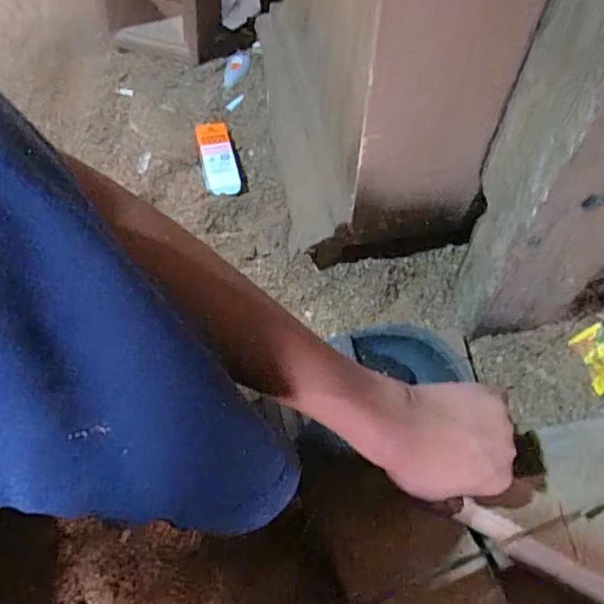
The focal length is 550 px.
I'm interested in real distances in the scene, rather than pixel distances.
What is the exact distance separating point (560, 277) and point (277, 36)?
1.771 ft

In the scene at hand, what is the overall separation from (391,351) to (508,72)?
0.24 meters

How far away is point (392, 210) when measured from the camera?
54.7 cm

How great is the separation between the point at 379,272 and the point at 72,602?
441 mm

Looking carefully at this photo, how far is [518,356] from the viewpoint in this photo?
1.840 feet

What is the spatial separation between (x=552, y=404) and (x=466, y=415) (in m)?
0.23

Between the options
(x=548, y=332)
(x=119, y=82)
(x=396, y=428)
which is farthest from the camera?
(x=119, y=82)

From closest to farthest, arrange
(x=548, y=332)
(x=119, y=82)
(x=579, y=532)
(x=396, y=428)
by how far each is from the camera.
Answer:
(x=396, y=428), (x=579, y=532), (x=548, y=332), (x=119, y=82)

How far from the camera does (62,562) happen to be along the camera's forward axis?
0.49m

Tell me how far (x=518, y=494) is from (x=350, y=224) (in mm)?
293

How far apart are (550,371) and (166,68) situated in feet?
2.25

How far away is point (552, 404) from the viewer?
1.771 feet

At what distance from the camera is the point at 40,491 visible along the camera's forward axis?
0.22 meters

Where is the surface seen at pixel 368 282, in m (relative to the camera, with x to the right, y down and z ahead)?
(0.076, -0.022, 0.624)

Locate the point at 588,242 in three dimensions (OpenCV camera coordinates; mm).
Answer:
(240, -50, 457)

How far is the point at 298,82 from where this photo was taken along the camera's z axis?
28.08 inches

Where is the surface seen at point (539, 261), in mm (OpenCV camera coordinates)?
(210, -36, 481)

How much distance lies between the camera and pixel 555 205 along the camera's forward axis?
1.371 ft

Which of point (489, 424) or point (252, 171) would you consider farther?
point (252, 171)

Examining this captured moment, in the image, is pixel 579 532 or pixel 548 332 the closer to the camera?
pixel 579 532

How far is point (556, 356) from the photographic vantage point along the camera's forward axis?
564 mm

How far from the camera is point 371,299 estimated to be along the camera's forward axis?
0.62 meters

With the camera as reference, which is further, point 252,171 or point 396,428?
point 252,171
